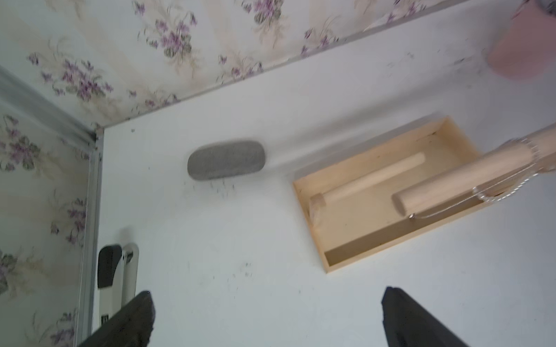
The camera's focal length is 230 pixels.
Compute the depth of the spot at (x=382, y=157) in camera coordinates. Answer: about 44.7 cm
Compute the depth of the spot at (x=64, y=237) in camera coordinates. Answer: about 49.4 cm
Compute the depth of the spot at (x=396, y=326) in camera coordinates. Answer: about 9.0 cm
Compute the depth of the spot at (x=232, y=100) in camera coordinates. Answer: about 55.9 cm
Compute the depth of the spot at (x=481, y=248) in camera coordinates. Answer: about 37.3 cm
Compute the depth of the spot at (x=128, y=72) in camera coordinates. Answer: about 51.9 cm
